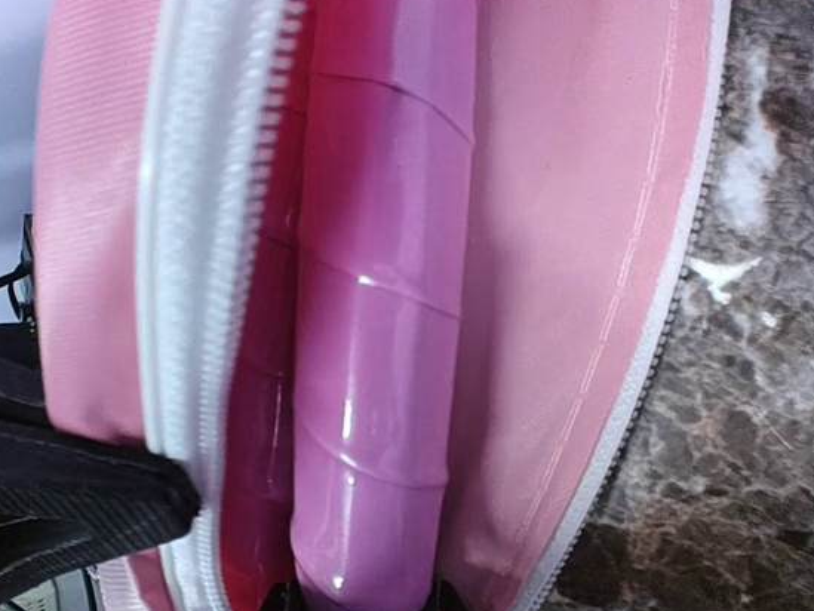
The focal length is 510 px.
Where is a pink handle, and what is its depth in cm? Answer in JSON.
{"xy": [389, 153], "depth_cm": 6.5}
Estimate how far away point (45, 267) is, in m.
0.05
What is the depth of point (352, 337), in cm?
7.0
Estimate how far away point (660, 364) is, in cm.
6.5
